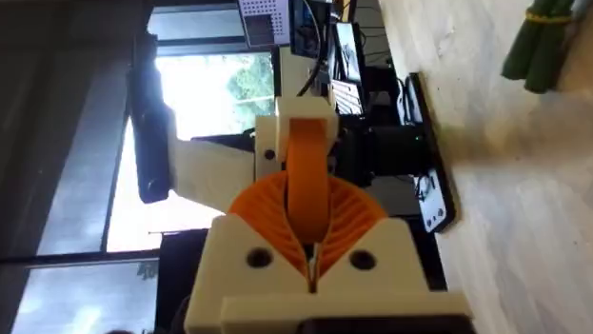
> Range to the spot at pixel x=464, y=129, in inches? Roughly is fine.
13 in
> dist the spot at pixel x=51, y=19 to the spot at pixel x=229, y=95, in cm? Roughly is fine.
155 cm
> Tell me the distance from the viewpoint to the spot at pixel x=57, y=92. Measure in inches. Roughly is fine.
103 in
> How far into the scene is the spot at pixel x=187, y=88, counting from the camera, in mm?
2926 mm
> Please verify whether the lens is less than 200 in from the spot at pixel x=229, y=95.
Yep
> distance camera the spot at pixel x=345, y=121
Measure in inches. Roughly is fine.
15 in
